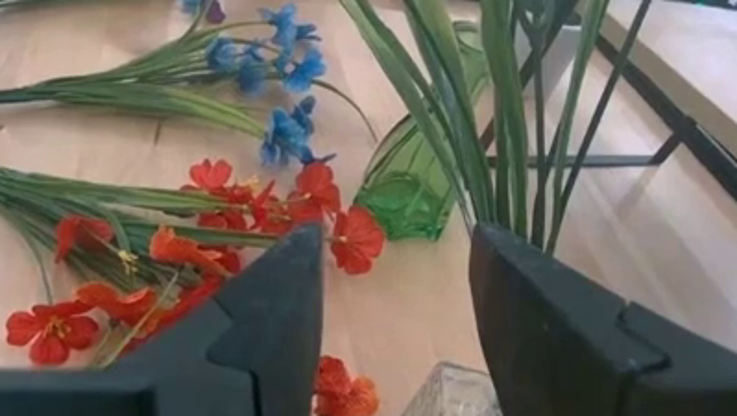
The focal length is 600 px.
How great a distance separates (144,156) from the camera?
1.155 feet

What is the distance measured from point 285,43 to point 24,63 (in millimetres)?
177

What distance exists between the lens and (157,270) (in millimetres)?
271

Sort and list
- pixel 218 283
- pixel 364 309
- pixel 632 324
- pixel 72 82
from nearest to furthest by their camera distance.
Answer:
pixel 632 324 < pixel 218 283 < pixel 364 309 < pixel 72 82

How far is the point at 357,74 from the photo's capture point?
1.610 feet

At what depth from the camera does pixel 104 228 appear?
0.278 meters

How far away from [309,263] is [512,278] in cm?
2.9

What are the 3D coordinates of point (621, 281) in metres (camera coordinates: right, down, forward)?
(0.167, 0.048, 0.411)

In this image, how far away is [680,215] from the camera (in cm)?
48.9

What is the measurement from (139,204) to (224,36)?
0.213m

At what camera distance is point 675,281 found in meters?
0.429

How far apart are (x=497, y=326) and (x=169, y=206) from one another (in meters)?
0.243

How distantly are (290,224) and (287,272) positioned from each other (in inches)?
9.82

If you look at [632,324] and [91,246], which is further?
[91,246]

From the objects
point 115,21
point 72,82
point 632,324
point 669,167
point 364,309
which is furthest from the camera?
point 669,167

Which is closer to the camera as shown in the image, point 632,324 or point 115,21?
point 632,324

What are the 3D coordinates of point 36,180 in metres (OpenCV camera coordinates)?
(-0.173, -0.014, 0.303)

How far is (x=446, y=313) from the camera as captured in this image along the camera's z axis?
1.127ft

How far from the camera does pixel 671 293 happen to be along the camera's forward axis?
0.418 m

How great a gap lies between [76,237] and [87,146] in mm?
89

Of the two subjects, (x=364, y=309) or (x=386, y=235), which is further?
(x=386, y=235)

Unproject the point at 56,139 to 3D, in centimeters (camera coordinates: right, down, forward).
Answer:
(-18.3, -4.0, 33.8)

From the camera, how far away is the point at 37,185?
0.297 metres
